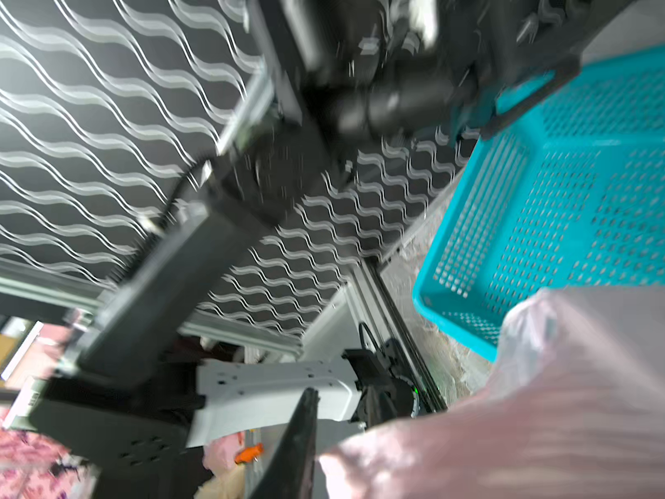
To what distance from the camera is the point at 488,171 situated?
41.8 centimetres

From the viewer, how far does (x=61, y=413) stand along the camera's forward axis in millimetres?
200

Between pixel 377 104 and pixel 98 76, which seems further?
pixel 98 76

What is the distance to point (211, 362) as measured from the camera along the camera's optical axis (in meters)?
0.322

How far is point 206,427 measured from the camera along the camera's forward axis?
276 millimetres

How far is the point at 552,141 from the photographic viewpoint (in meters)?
0.419

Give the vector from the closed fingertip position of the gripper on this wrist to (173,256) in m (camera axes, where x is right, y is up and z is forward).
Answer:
(-0.118, 0.045, 0.109)

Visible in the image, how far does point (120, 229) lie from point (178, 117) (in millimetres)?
198

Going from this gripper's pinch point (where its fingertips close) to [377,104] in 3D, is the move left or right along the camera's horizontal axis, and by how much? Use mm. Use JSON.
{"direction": "right", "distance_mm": 30}

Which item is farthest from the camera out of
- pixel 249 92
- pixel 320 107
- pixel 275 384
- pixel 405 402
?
pixel 405 402

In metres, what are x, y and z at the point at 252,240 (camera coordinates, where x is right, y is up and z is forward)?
(-0.062, 0.007, 0.221)

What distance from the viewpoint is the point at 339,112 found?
22.5 centimetres

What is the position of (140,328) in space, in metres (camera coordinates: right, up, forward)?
(-0.142, -0.055, 0.215)

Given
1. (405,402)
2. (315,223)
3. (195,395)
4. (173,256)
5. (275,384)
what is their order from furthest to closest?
(315,223), (405,402), (275,384), (195,395), (173,256)

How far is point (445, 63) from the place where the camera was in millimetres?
174

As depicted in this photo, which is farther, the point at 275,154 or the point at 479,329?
the point at 479,329

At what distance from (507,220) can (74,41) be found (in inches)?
24.15

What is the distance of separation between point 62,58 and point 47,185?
0.161 meters

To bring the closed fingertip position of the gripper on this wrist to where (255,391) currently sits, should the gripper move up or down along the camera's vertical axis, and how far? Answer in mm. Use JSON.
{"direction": "down", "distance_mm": 96}

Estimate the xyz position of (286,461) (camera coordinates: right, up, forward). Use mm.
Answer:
(-11, -46, 67)

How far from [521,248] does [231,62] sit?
0.481 meters

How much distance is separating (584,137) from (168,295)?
0.548m

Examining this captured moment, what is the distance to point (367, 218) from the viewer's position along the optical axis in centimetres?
60.6

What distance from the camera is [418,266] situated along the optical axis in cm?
56.8

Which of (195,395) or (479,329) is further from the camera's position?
(479,329)

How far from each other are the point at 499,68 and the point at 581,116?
322 mm

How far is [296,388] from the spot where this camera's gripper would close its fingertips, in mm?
271
